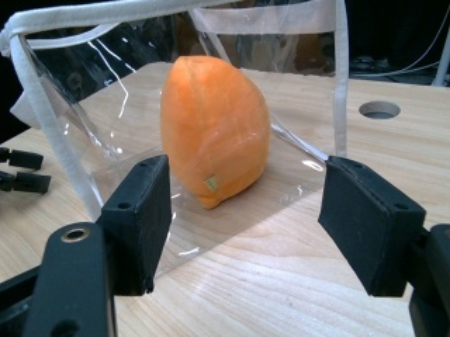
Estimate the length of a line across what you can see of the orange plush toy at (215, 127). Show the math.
Physical size ≈ 14.4 cm
Edge pixels: (215, 58), (215, 207)
Apparent size = 207 - 58 = 149 px
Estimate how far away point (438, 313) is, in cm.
6.5
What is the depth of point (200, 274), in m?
0.26
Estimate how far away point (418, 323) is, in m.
0.07
